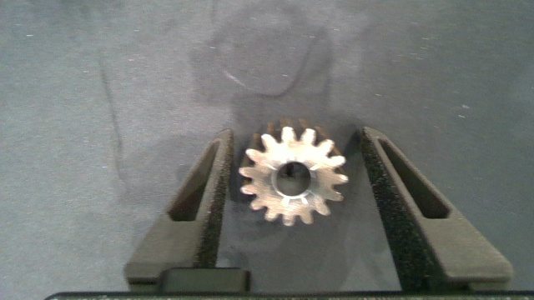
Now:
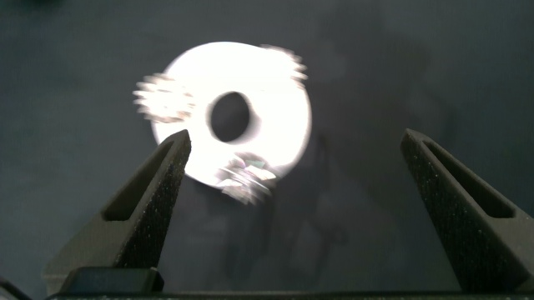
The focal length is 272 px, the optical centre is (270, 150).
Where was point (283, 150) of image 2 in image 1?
out of view
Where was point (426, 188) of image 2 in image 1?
on the gripper
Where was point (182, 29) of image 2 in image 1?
out of view
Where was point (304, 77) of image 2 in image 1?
out of view
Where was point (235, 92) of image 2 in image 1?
out of view
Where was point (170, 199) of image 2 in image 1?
on the gripper
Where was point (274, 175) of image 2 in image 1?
out of view
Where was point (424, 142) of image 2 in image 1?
on the gripper
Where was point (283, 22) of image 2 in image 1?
out of view
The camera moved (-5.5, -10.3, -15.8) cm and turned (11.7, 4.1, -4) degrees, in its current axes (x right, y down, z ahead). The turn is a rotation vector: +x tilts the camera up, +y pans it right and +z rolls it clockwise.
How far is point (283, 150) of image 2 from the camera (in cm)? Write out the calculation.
Same point in image 1: out of view, so can't triangulate
Depth ≈ 26.5 cm
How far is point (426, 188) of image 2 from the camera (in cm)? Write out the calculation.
Same point in image 1: it moves with the camera, so can't triangulate
Depth ≈ 10.4 cm
